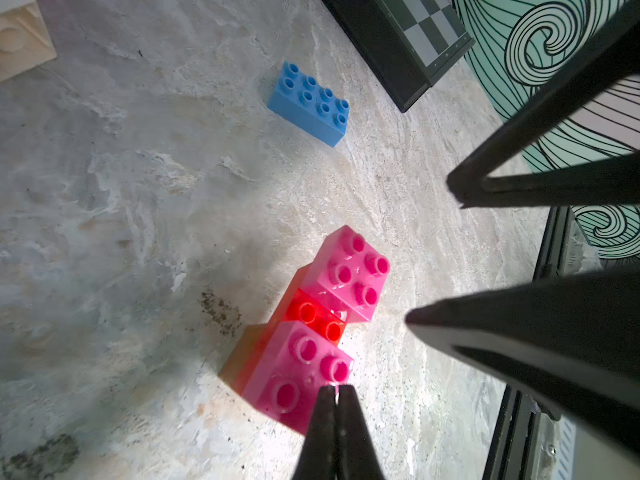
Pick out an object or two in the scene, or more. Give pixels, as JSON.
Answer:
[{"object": "orange brick", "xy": [242, 361]}, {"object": "wooden block", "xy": [5, 40]}]

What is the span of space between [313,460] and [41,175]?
0.584 feet

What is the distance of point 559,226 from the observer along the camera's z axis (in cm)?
45.4

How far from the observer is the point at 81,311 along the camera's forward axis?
136 mm

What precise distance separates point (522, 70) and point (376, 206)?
45.6cm

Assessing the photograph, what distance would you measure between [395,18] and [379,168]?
151 millimetres

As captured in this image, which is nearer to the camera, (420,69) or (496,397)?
(496,397)

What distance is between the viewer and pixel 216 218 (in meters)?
0.176

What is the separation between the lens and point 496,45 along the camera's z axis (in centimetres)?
46.7

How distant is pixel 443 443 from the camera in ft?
0.688

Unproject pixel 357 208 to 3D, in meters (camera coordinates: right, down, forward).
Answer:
(0.033, -0.025, 0.232)

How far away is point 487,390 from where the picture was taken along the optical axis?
0.814 feet

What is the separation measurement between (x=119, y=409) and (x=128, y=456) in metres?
0.020

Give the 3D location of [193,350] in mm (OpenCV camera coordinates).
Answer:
(-70, 57, 152)

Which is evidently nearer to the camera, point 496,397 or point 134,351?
point 134,351

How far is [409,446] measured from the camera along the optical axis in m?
0.195

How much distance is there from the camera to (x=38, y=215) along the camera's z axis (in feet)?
0.455
